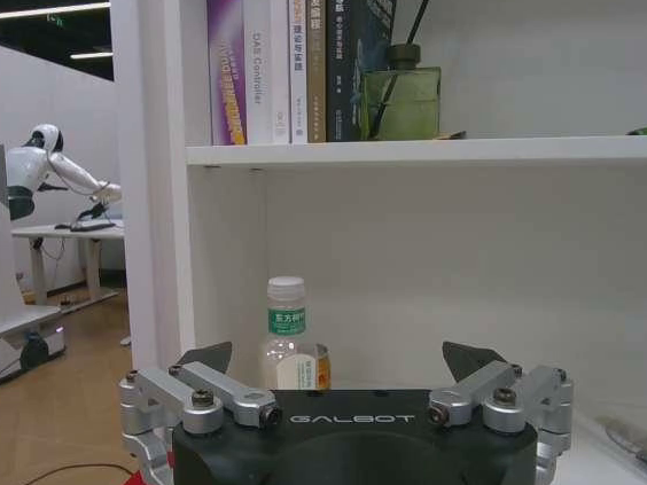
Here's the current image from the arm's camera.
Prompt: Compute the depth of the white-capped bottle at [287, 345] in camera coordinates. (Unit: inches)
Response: 18.9

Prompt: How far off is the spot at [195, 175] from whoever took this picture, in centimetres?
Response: 48.2

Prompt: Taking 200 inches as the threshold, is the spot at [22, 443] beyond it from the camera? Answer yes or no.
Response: no

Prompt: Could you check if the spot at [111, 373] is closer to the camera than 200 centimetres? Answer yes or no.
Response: no

